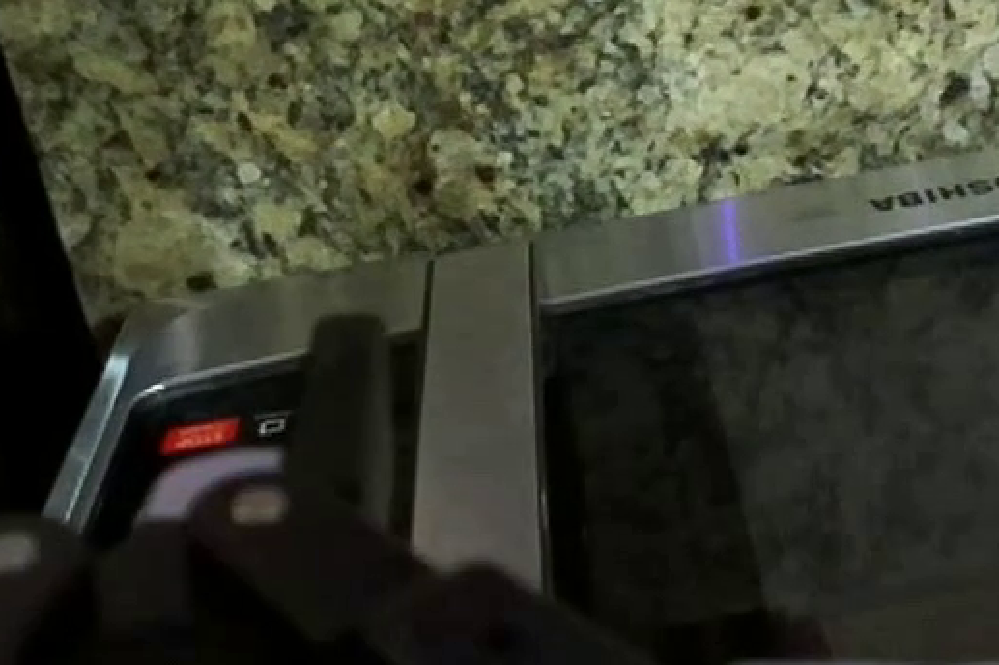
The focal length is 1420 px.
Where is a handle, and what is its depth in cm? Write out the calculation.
Position in the image: (484, 397)
Endpoints: (420, 419), (537, 415)
Size in the image = sqrt((537 - 420)^2 + (419 - 415)^2) = 117 px
True size: about 2.5 cm
Depth = focal length * true size / size in the image = 1420 * 2.5 / 117 = 30.3 cm
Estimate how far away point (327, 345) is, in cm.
14.8
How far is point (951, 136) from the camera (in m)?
0.45
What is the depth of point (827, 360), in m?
0.35
